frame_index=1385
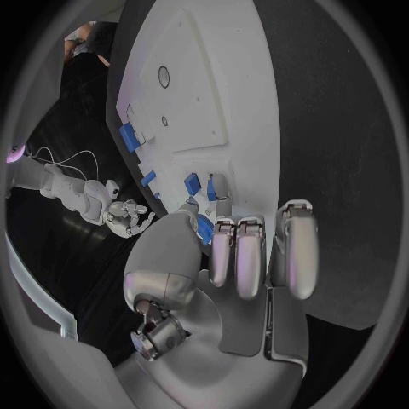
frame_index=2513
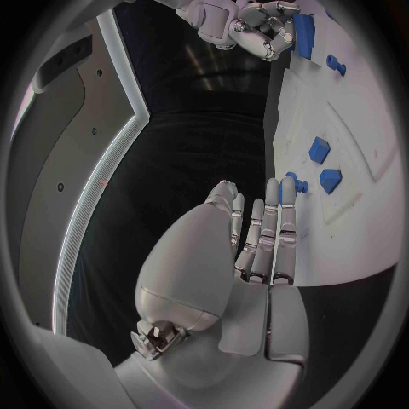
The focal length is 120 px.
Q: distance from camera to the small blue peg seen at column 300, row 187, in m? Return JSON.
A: {"answer_m": 0.113}
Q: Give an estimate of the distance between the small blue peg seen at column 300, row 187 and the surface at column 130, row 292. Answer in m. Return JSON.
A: {"answer_m": 0.876}
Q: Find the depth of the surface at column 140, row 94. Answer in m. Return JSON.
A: {"answer_m": 1.156}
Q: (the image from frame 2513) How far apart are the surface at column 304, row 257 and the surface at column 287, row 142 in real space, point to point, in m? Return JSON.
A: {"answer_m": 0.203}
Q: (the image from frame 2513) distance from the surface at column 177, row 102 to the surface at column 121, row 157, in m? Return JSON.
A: {"answer_m": 0.874}
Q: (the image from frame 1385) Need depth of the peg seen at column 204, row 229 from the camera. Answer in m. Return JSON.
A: {"answer_m": 0.228}
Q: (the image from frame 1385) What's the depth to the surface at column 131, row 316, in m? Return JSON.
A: {"answer_m": 0.533}
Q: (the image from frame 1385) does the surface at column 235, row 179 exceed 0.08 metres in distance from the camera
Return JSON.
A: {"answer": true}
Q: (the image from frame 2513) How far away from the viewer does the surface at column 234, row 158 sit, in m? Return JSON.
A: {"answer_m": 0.775}
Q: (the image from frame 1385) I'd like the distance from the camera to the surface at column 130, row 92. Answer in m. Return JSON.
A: {"answer_m": 0.155}
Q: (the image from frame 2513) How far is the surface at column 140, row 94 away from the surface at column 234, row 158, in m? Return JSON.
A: {"answer_m": 1.508}
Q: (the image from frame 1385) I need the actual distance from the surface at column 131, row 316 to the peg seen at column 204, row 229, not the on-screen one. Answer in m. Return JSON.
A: {"answer_m": 0.811}
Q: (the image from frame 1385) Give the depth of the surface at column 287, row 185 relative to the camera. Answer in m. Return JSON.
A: {"answer_m": 0.094}
